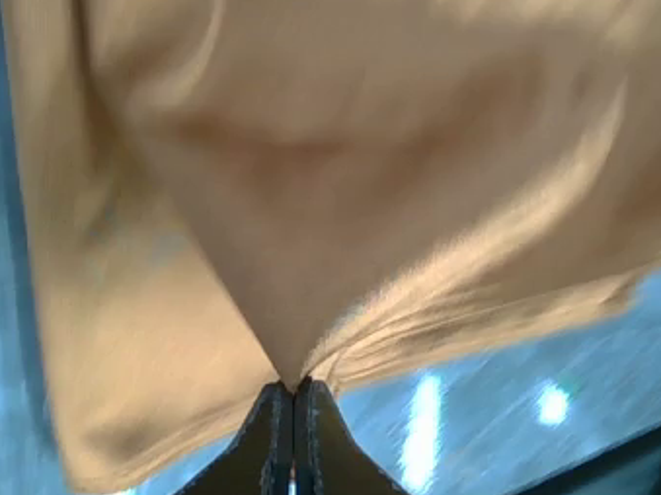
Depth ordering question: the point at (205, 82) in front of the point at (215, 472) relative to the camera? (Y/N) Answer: N.
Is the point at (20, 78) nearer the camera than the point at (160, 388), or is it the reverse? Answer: The point at (20, 78).
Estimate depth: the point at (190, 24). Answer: 0.173 m.
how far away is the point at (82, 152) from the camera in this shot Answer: 0.167 m.
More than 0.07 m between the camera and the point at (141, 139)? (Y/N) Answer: Y.
